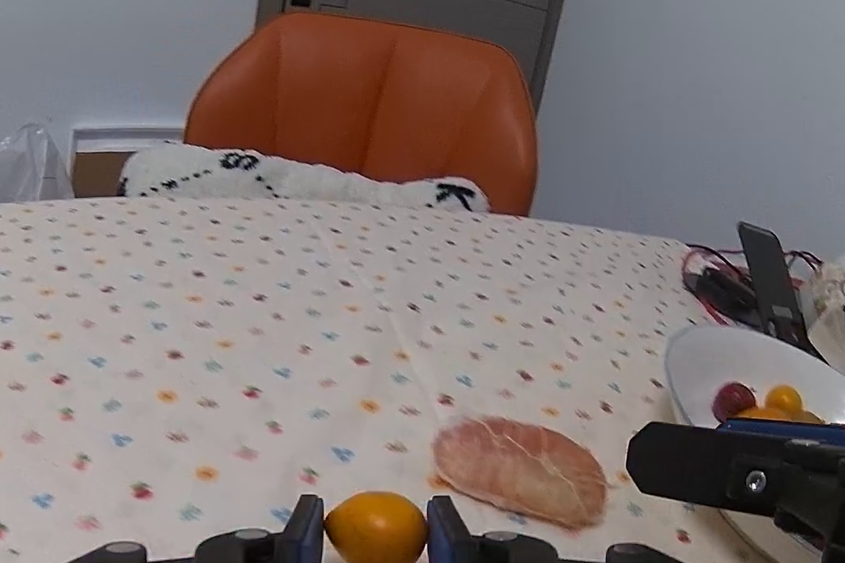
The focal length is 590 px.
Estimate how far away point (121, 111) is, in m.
1.397
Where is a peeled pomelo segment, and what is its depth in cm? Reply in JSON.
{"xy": [521, 469], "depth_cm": 21.8}
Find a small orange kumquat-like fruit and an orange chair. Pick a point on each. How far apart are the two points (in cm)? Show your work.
Small orange kumquat-like fruit: at (377, 532), depth ~ 14.3 cm
Orange chair: at (377, 103), depth ~ 76.2 cm
Difference across the image ~ 41.2 cm
Depth difference = 76.2 - 14.3 = 61.9 cm
Total distance = sqrt(difference across the image**2 + depth difference**2) = sqrt(41.2**2 + 61.9**2) = 74.4 cm
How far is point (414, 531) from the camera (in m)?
0.145
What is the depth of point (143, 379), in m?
0.247
